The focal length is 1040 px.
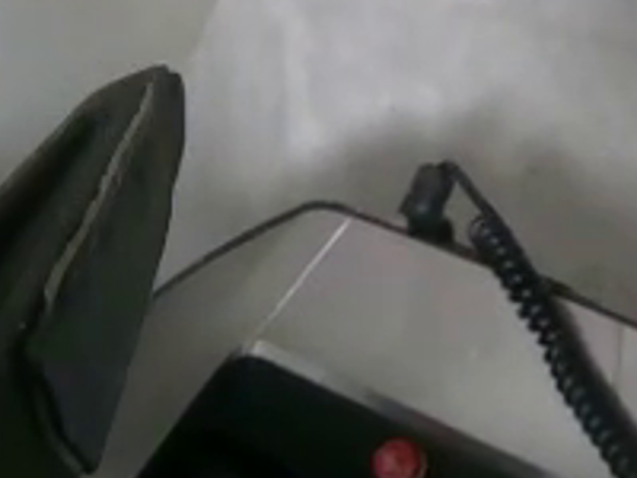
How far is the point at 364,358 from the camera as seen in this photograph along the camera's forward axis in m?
0.60

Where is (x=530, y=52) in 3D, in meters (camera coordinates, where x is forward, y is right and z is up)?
(0.861, 0.180, 0.158)

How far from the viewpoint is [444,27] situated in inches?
35.59

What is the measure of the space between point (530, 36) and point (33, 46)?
406mm

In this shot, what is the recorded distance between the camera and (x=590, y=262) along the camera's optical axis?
810mm

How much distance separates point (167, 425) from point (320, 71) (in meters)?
0.41

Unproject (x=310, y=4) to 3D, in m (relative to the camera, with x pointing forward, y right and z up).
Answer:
(0.970, -0.006, 0.219)

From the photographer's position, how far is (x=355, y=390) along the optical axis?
60.5cm

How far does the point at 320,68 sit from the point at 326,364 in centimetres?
40.9

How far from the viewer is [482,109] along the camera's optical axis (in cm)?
87.4

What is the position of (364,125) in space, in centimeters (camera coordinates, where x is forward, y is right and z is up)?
(92.7, 4.3, 10.1)

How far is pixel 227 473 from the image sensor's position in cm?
62.8

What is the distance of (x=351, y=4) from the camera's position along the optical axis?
3.119 ft

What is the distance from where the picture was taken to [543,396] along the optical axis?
1.827 ft

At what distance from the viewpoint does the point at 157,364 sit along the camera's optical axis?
659 mm
